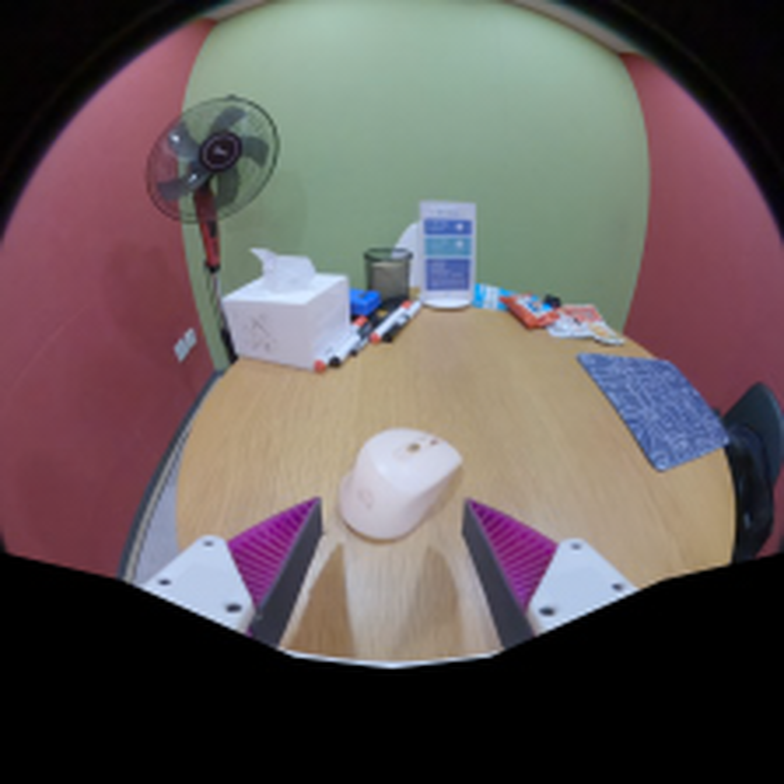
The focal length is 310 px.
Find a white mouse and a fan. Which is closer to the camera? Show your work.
White mouse: at (397, 474), depth ~ 21.4 cm
Fan: at (218, 173), depth ~ 59.6 cm
Comparison: 21.4 < 59.6
Answer: white mouse
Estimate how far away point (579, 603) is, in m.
0.057
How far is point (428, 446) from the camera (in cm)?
24.3
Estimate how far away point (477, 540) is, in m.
0.120
